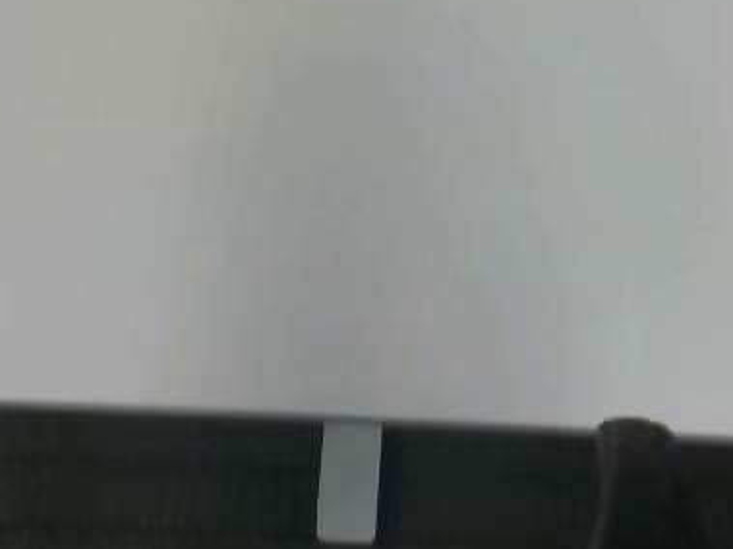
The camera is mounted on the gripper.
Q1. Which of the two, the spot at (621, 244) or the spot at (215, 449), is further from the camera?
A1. the spot at (215, 449)

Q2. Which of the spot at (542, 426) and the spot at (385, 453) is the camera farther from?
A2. the spot at (385, 453)

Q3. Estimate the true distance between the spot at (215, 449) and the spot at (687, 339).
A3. 95.5 centimeters

